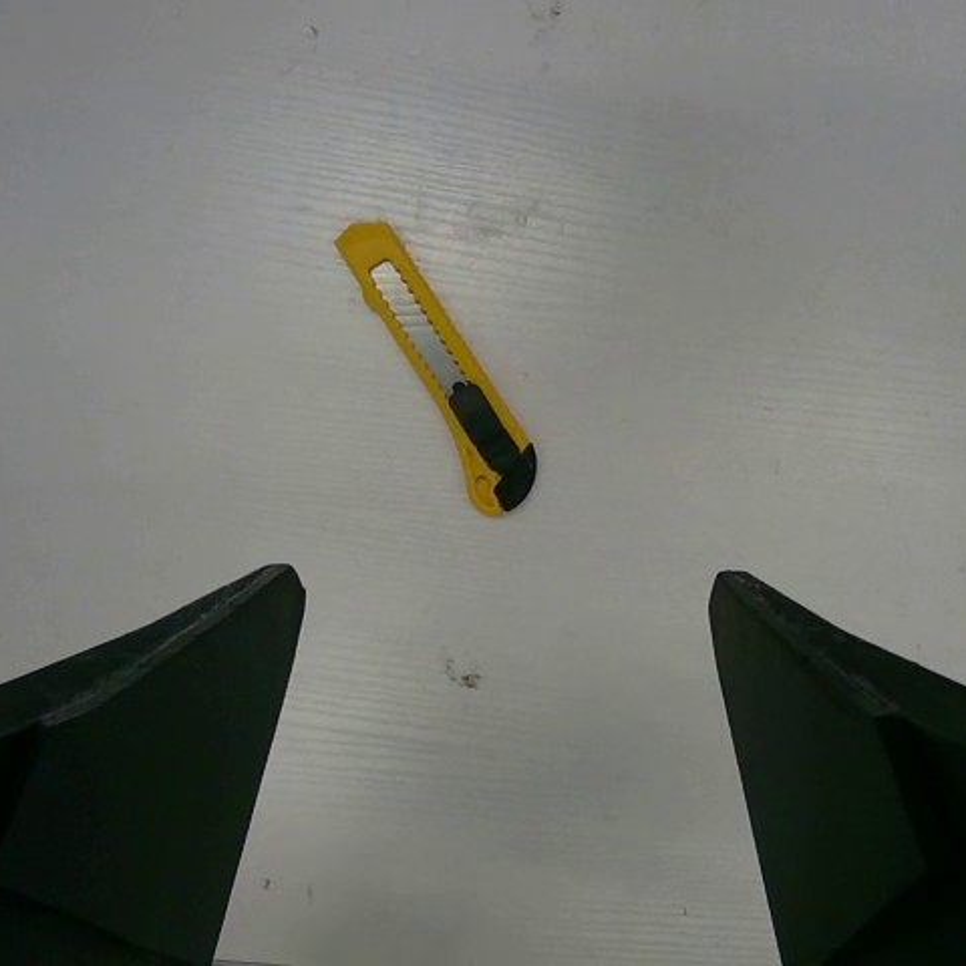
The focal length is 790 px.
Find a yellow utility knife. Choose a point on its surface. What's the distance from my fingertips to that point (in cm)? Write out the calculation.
Where the fingertips would meet: pixel (504, 585), depth ≈ 14.9 cm
Yellow utility knife: pixel (498, 457), depth ≈ 31.4 cm
Ahead = object depth − fingertip depth = 31.4 − 14.9 = 16.5 cm
Right of the fingertips ≈ -0.8 cm
Down from the fingertips ≈ -3.2 cm
Distance = √(ahead² + right² + down²) = √(16.5² + (-0.8)² + (-3.2)²) = 16.8 cm
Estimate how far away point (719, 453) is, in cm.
32.8
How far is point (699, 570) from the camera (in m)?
0.332
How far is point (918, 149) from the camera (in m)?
0.321
